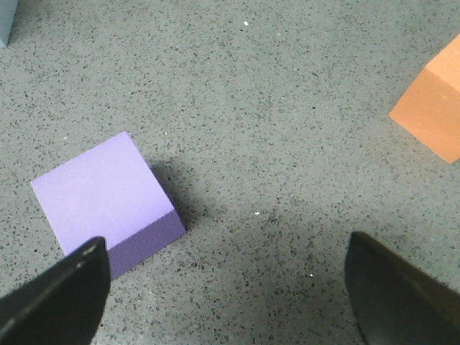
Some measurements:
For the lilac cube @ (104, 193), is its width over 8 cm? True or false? False.
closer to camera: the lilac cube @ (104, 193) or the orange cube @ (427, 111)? lilac cube
